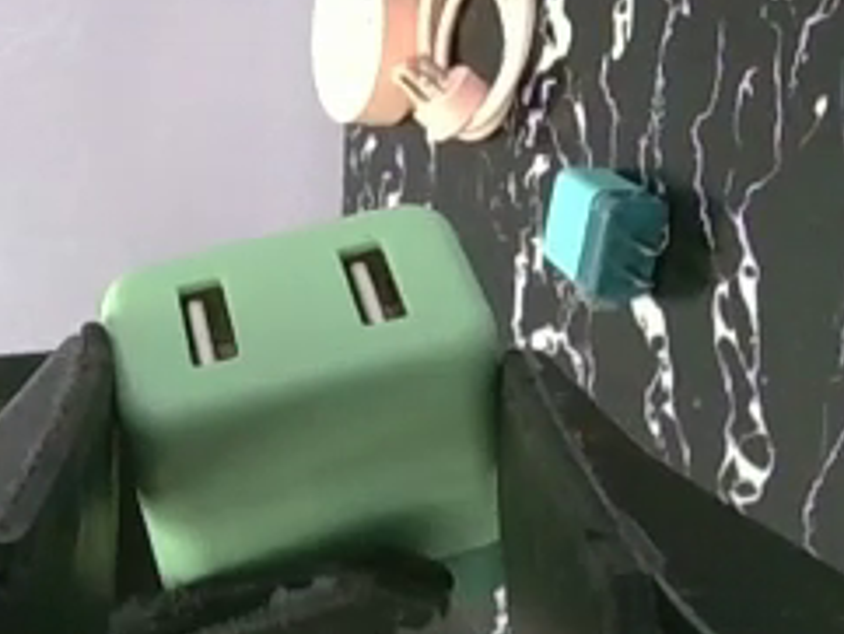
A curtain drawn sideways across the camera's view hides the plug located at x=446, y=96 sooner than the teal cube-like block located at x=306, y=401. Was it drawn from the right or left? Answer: right
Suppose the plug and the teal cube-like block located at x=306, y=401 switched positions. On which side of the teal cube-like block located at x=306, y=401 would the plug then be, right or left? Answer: left
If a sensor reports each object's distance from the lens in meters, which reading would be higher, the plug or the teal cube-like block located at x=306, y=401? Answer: the plug
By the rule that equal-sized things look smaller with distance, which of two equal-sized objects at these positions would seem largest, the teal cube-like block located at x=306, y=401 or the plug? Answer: the teal cube-like block
